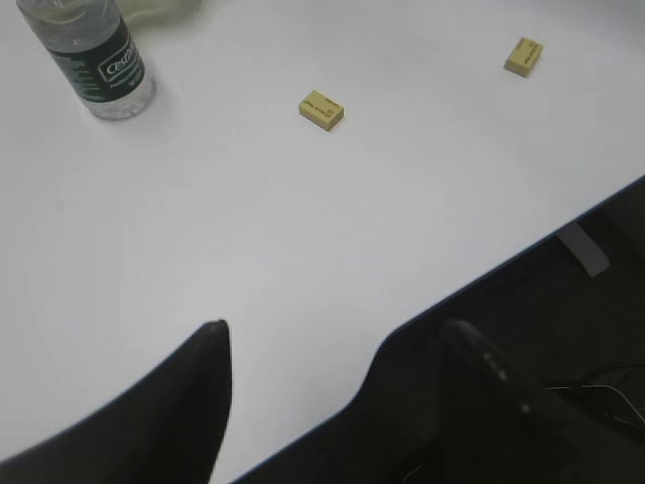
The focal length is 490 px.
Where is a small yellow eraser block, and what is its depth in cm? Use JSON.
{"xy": [318, 108], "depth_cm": 40.2}
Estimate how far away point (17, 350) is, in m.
0.32
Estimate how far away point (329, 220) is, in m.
0.37
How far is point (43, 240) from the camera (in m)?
0.36
